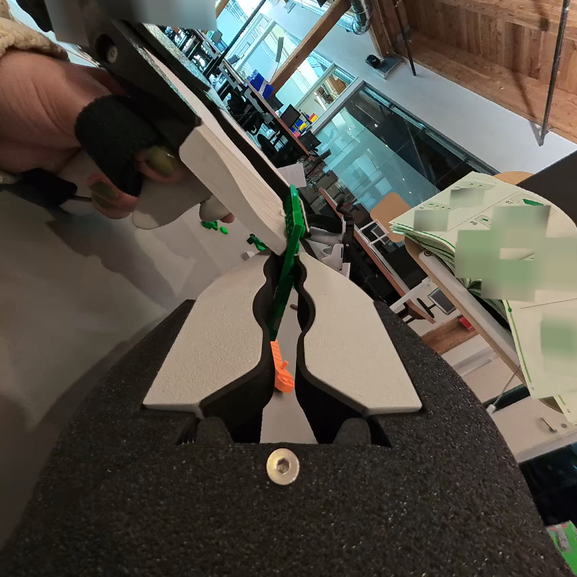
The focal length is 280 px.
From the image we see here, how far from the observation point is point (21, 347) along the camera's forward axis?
0.366 feet

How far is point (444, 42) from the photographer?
416.7 cm

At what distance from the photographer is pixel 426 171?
414.9 cm

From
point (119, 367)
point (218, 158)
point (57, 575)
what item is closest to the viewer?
point (57, 575)

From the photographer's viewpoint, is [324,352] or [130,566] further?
[324,352]

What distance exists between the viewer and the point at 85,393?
119 mm

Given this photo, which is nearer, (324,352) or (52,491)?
(52,491)

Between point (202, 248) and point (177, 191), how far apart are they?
5.99 inches

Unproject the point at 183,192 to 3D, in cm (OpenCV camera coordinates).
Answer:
(-4.5, -4.1, 11.5)

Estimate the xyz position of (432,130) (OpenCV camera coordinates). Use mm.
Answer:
(2206, -2438, 4166)

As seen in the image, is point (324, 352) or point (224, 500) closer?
point (224, 500)

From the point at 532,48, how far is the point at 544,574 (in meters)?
4.98

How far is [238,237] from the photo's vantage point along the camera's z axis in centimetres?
34.5

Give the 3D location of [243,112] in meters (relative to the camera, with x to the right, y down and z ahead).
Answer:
(-0.670, -2.609, 3.975)

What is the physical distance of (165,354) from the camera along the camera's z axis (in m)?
0.07

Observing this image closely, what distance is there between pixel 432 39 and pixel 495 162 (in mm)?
2530

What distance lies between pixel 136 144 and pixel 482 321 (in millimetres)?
436

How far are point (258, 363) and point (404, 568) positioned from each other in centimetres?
4.5

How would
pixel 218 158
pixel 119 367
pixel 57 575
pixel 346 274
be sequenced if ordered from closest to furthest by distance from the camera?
1. pixel 57 575
2. pixel 119 367
3. pixel 218 158
4. pixel 346 274

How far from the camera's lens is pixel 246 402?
0.232 ft

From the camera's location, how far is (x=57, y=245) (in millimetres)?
150

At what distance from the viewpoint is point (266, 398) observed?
0.08m
